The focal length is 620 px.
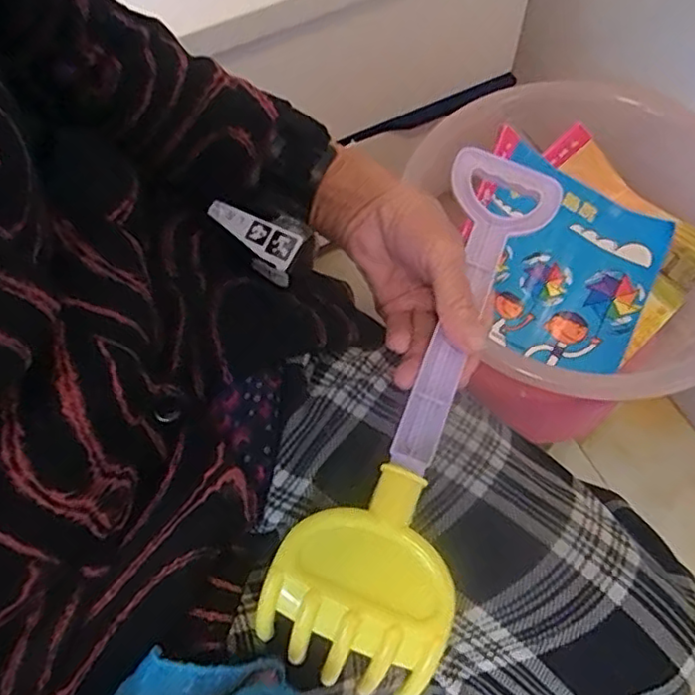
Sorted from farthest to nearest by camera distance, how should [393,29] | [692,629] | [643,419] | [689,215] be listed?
1. [643,419]
2. [393,29]
3. [689,215]
4. [692,629]

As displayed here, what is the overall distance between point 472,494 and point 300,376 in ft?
0.36

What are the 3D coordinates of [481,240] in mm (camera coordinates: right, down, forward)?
(83, -66, 380)

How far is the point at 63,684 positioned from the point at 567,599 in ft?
0.77

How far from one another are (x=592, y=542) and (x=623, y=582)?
0.85 inches

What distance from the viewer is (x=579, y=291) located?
27.09 inches

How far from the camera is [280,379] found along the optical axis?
334 mm

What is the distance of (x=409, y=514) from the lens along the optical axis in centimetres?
29.9

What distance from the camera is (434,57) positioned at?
0.76m

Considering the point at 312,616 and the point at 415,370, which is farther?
the point at 415,370

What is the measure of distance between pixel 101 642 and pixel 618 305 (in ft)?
1.97

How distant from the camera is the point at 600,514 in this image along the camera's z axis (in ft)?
1.02

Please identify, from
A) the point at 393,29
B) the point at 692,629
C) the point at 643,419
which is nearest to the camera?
the point at 692,629

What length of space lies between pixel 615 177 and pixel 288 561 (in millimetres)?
615

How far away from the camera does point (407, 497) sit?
300mm

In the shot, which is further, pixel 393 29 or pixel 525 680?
pixel 393 29

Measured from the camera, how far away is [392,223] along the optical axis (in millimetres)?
358

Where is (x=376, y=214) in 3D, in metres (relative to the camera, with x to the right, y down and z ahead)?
(0.018, -0.078, 0.364)

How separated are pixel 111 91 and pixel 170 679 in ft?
1.00

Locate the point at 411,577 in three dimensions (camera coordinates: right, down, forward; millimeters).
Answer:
(30, 107, 287)

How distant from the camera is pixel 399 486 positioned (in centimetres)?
30.1

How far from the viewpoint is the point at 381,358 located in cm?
35.3

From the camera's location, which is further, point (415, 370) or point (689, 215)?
point (689, 215)
